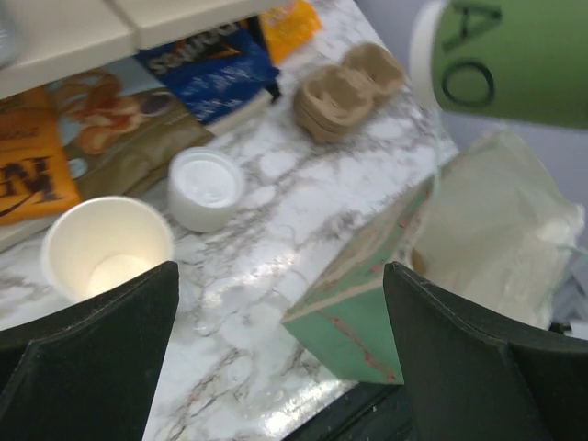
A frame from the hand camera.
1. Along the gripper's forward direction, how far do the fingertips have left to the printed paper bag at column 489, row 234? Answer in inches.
7.2
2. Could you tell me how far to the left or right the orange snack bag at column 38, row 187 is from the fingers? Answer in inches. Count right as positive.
-10.4
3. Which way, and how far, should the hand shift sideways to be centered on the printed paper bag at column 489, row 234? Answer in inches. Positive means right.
9.3
